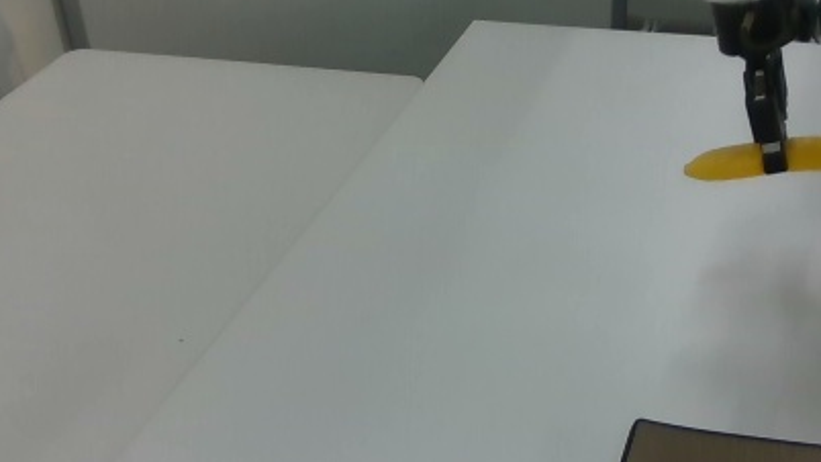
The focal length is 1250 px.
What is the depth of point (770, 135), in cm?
119.6
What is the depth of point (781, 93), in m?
1.194
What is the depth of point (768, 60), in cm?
117.5
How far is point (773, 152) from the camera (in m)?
1.222
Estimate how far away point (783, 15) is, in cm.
115.3
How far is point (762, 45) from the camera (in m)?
1.161
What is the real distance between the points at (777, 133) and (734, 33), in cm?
10.4
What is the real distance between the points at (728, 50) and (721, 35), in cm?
1.5
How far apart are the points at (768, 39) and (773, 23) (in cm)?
1.5
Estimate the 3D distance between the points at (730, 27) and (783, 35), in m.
0.049
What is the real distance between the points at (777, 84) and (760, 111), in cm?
4.4
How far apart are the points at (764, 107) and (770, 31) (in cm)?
6.9
